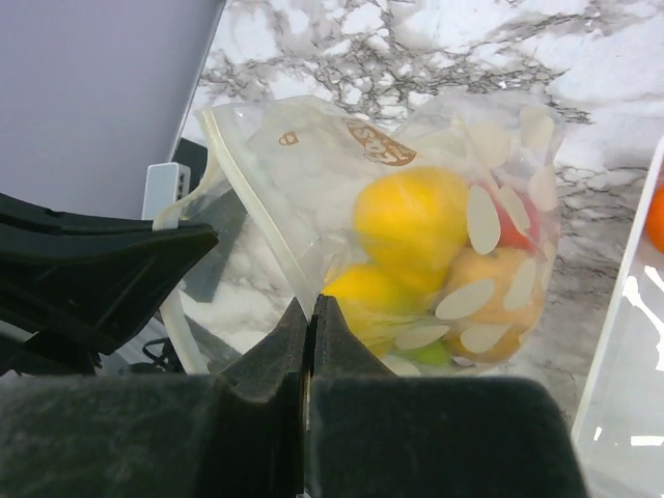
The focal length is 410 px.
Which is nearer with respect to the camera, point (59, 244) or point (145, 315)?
point (59, 244)

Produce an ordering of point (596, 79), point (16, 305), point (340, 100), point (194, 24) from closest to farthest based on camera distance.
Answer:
1. point (16, 305)
2. point (596, 79)
3. point (340, 100)
4. point (194, 24)

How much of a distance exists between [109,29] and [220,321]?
0.442 m

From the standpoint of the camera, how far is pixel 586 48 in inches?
14.60

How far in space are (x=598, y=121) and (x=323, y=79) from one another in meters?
0.314

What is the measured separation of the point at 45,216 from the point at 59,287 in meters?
0.034

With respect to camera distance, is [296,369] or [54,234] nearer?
[296,369]

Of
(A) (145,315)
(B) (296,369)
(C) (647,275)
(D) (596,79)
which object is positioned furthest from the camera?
(D) (596,79)

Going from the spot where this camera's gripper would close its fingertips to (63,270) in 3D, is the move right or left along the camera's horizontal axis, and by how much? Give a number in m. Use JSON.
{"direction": "left", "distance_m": 0.118}

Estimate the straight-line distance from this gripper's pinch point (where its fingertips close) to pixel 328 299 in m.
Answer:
0.013

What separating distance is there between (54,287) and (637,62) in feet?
1.518

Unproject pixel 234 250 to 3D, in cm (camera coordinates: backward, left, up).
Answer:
(-56.4, 13.9, 0.2)

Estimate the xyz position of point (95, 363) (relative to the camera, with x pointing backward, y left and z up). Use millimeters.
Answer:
(-207, 123, -57)

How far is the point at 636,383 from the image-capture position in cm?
32.4

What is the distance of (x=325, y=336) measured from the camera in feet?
0.329

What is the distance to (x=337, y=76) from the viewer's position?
19.96 inches

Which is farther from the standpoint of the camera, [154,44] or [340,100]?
[154,44]

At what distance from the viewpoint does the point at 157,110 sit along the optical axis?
66.5cm

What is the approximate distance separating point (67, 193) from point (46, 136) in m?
0.086

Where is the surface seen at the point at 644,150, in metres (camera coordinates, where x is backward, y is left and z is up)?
(-0.341, -0.263, 0.086)

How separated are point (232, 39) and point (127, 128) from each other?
0.708ft

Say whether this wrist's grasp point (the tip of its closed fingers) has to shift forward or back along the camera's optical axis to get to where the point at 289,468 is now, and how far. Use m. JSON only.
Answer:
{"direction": "back", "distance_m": 0.084}

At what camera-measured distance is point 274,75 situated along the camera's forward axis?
1.840ft

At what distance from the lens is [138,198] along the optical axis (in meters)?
0.693

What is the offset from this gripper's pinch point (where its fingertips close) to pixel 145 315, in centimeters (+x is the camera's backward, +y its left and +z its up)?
(-7.6, 10.0, -1.6)

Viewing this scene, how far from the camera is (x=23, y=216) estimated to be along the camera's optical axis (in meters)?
0.178

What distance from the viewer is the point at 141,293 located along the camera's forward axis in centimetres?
22.2
